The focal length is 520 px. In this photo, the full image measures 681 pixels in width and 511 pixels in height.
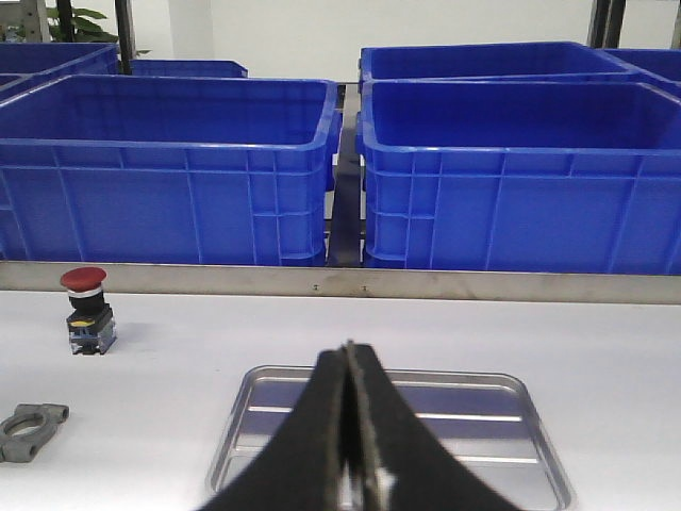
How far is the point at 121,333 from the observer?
1.745 ft

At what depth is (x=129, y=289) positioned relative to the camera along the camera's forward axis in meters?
0.620

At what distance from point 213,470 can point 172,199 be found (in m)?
0.311

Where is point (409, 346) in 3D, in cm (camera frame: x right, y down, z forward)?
(7.0, 10.1, 51.2)

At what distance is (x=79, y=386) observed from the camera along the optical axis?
44.9 cm

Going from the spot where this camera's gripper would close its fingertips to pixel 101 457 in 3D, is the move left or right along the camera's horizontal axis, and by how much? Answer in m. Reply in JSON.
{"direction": "left", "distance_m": 0.170}

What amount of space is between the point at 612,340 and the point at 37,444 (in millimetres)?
510

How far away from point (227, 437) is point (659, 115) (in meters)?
0.703

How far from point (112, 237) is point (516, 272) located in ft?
1.523

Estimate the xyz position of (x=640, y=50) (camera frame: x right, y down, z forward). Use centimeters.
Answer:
(60.3, -38.4, 105.4)

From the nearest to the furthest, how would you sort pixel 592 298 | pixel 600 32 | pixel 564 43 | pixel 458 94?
1. pixel 592 298
2. pixel 458 94
3. pixel 564 43
4. pixel 600 32

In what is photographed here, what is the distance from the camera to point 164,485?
351 millimetres

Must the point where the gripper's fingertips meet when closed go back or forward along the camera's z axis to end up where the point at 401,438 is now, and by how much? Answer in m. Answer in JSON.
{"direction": "back", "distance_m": 0.039}

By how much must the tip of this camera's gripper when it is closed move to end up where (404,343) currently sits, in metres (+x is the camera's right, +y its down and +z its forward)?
(0.063, 0.067, 0.400)

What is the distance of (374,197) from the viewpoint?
1.889 ft

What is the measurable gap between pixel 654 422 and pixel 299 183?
38.2cm

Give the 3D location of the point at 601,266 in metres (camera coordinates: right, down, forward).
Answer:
(0.297, 0.026, 0.595)

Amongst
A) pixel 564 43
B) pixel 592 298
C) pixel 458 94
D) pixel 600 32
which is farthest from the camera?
pixel 600 32

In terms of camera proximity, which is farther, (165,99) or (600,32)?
(600,32)

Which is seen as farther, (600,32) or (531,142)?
(600,32)

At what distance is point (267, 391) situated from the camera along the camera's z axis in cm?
44.1

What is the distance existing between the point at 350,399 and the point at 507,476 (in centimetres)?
31.7

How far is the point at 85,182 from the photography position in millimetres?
569

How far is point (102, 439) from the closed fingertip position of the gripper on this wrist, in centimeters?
34.6

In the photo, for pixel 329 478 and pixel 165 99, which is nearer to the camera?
pixel 329 478

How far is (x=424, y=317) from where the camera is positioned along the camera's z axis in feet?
1.847

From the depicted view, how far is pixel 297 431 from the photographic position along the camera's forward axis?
0.263 ft
